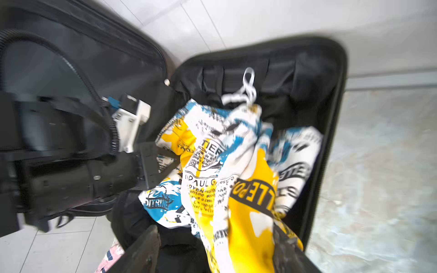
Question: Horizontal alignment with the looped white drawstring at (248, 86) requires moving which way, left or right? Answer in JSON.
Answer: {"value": "right"}

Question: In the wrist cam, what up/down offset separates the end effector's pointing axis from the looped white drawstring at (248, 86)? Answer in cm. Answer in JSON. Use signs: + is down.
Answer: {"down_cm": -5.4}

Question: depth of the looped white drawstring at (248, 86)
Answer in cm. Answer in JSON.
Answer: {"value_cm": 27.0}

